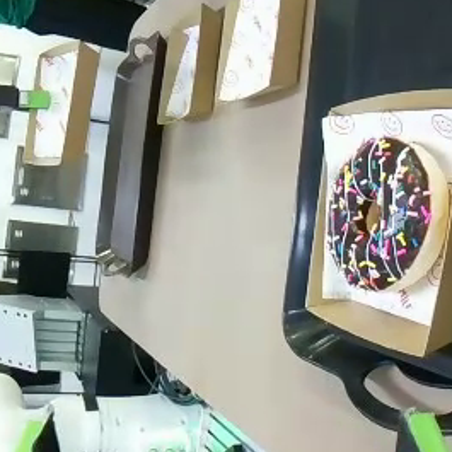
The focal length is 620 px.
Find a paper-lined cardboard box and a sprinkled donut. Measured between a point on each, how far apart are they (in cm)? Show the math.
Paper-lined cardboard box: at (268, 0), depth ≈ 58.0 cm
Sprinkled donut: at (386, 217), depth ≈ 34.8 cm
Difference in the image plane ≈ 23.8 cm
Depth difference = 58.0 - 34.8 = 23.2 cm
Distance = sqrt(difference in the image plane^2 + depth difference^2) = sqrt(23.8^2 + 23.2^2) = 33.2 cm
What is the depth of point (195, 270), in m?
0.75
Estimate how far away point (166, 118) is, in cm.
87.0
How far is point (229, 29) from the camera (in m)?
0.69
